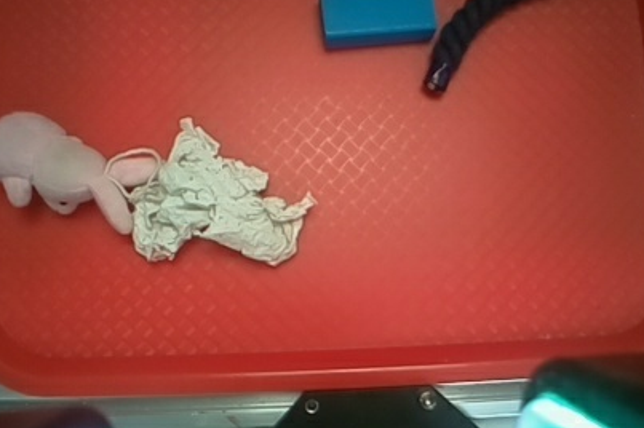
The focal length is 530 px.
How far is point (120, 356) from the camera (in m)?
0.28
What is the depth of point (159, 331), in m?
0.28
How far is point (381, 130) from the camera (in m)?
0.29
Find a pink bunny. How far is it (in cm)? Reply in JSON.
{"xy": [42, 162], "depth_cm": 24.6}
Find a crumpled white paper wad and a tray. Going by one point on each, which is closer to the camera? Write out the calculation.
Crumpled white paper wad: at (219, 202), depth ≈ 25.3 cm
Tray: at (518, 227), depth ≈ 28.7 cm
Depths: 25.3 < 28.7
Closer to the camera: crumpled white paper wad
